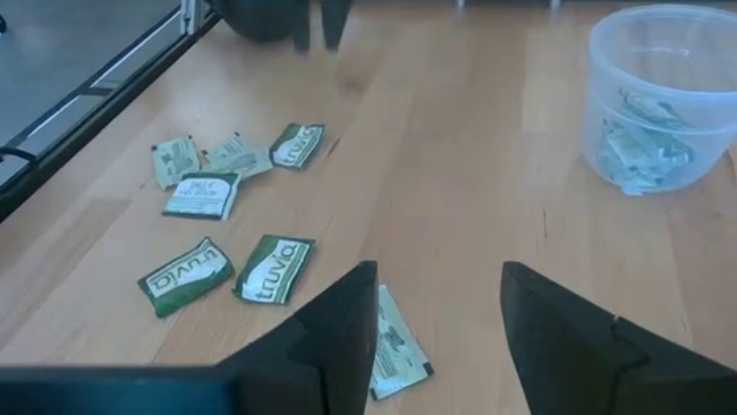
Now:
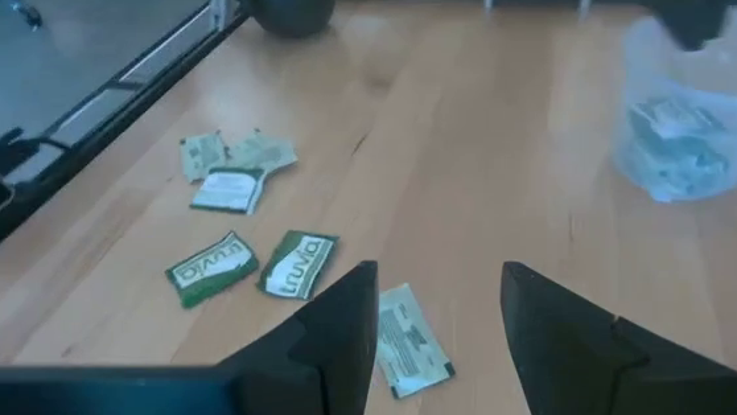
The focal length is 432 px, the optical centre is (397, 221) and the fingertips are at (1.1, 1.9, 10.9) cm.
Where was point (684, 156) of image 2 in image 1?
[652, 150]
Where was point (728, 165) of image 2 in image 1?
[693, 157]
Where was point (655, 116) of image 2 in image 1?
[623, 112]
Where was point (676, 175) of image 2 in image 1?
[646, 168]
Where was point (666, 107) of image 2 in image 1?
[632, 103]
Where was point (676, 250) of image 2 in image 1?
[648, 243]
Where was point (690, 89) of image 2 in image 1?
[653, 84]
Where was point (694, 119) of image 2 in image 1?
[657, 114]
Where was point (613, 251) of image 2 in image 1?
[587, 246]
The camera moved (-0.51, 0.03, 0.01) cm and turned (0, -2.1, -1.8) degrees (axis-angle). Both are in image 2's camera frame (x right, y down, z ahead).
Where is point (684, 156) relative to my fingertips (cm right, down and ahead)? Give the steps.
In image 1: (652, 150)
Lens distortion: small
With the camera's turn undone = (652, 150) rotated by (0, 2.1, 1.8) degrees = (676, 157)
Shift in x = 676 - 684 = -8 px, too small to triangulate
Depth by eye ~ 25.0 cm
Right of the camera ~ 16.8 cm
Down from the camera ~ -3.8 cm
Offset = (right, down, depth) - fingertips = (16.8, -3.8, 25.0) - (1.1, 1.9, 10.9) = (15.7, -5.7, 14.1) cm
Is that point where the fingertips would close? no
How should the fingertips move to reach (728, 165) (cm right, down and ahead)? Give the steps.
In image 1: (693, 157)
Lens distortion: small
With the camera's turn undone = (693, 157) rotated by (0, 2.1, 1.8) degrees = (719, 165)
Shift in x = 719 - 728 = -9 px, too small to triangulate
Depth by eye ~ 24.7 cm
Right of the camera ~ 19.2 cm
Down from the camera ~ -3.2 cm
Offset = (right, down, depth) - fingertips = (19.2, -3.2, 24.7) - (1.1, 1.9, 10.9) = (18.1, -5.1, 13.8) cm
Is that point where the fingertips would close? no
